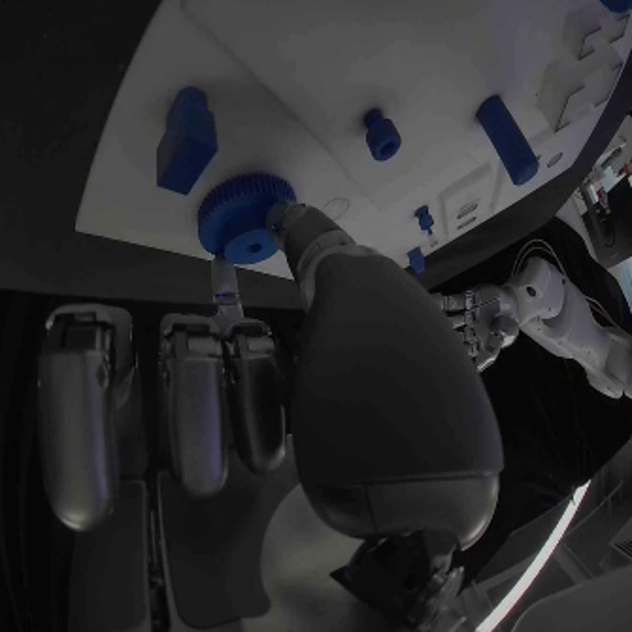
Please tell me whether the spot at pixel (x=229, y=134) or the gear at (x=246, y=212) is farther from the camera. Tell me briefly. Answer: The gear at (x=246, y=212) is further.
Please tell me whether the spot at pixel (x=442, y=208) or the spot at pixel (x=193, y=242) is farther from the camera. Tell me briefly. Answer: The spot at pixel (x=442, y=208) is further.
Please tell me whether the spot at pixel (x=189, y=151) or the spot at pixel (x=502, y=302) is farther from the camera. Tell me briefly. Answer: The spot at pixel (x=502, y=302) is further.
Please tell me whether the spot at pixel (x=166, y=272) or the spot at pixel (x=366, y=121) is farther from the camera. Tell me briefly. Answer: The spot at pixel (x=166, y=272) is further.
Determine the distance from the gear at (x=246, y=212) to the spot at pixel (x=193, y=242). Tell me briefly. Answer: Best guess: 4.9 cm.
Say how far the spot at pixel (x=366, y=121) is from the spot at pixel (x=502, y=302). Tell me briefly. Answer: Looks like 40.2 cm.
